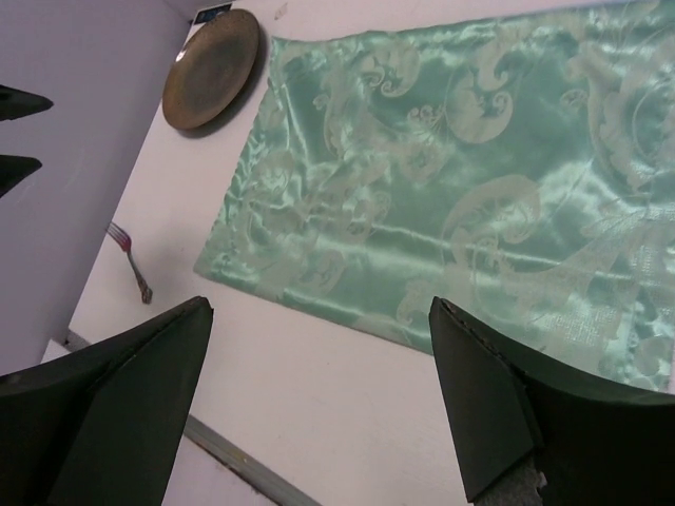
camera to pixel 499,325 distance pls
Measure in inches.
approx. 14.9 inches

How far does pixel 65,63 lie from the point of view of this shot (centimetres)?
approx. 74.8 centimetres

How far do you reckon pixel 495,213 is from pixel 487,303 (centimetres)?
approx. 9.1 centimetres

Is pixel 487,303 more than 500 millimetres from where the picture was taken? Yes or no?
no

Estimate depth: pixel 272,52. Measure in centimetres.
approx. 67.0 centimetres

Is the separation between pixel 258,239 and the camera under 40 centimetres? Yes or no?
no

